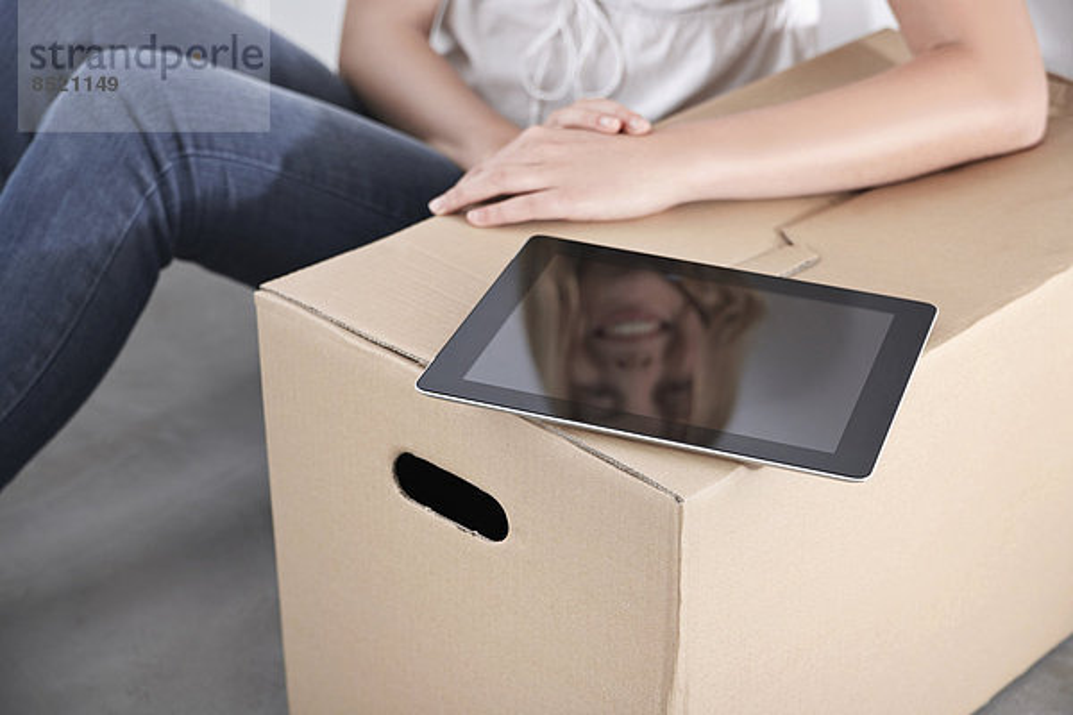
Prompt: Need depth of the tablet computer seen at column 689, row 354 from the camera. A rough figure will do. Tell me briefly.
Response: The camera is 3 feet from the tablet computer seen at column 689, row 354.

Prompt: What distance is the surface at column 197, row 99 from the camera at? A rough figure will do. Tell me briefly.
Response: About 4 feet.

Prompt: Find the depth of the surface at column 285, row 204. A rough figure will do. Tell me briefly.
Response: Estimated at 4 feet.

Prompt: What's the depth of the surface at column 723, row 222 in this frame? A rough figure will do. Tell me briefly.
Response: Roughly 4 feet from the viewpoint.

Prompt: Depth reading at the box handle cutout seen at column 451, row 497? A rough figure will do. Tell me briefly.
Response: It's 4 feet away.

Prompt: How far away does the surface at column 998, row 36 sit from the point where this was shot? A rough figure will do. Tell me briefly.
Response: Close to 4 feet.

Prompt: How far does the surface at column 723, row 222 sit from the surface at column 197, row 99? A rough figure will do. Tell me briefly.
Response: Roughly 1 foot in a straight line.

